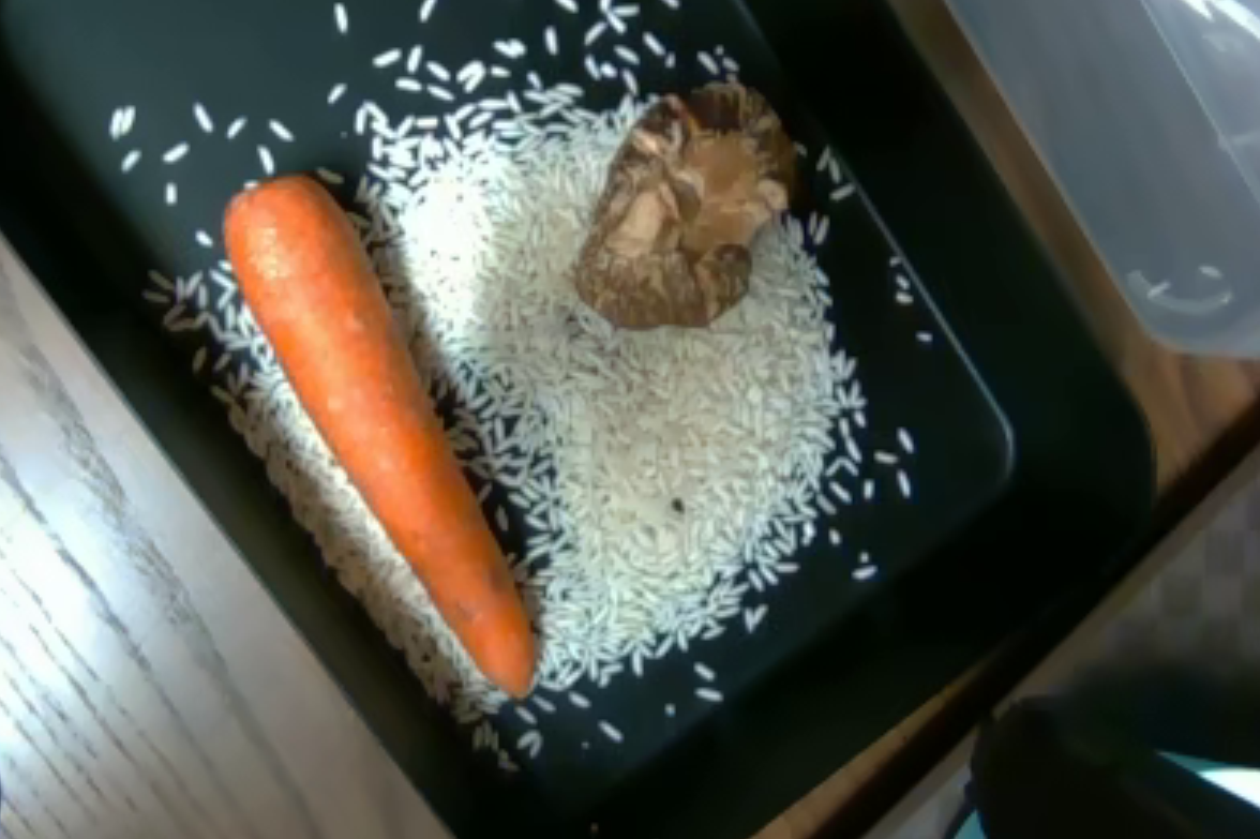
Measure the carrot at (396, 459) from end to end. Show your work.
Physical size ≈ 13.2 cm
Edges: (261, 188), (513, 691)
Size in pixels = √((513 − 261)² + (691 − 188)²) = 563 px
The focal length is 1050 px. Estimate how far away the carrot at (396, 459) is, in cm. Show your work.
Depth = focal length × physical size / size in pixels = 1050 × 13.2 / 563 = 24.6 cm
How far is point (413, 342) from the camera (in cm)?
25.7
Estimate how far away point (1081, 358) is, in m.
0.250
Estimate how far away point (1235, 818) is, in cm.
7.0
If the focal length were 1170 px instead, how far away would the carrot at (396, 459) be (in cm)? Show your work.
Depth = focal length × physical size / size in pixels = 1170 × 13.2 / 563 = 27.4 cm
